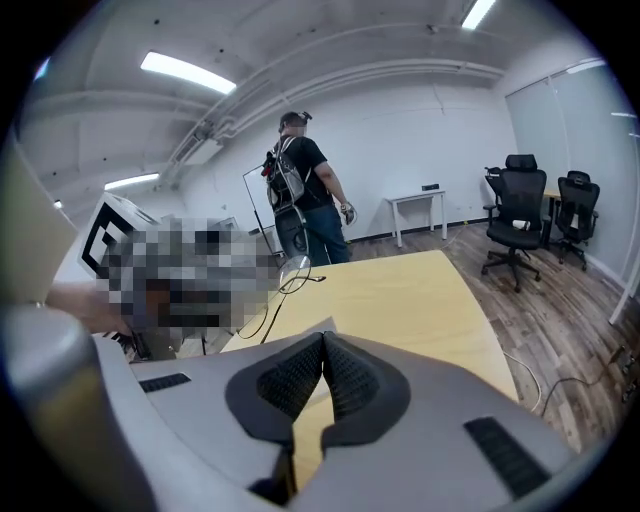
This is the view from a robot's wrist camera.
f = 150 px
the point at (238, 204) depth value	11 ft.
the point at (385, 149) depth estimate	8 ft.
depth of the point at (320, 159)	3 ft.
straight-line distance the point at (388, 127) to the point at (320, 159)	8 ft.
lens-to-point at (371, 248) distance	9 ft.
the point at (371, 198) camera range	9 ft.
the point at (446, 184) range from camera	7 ft.
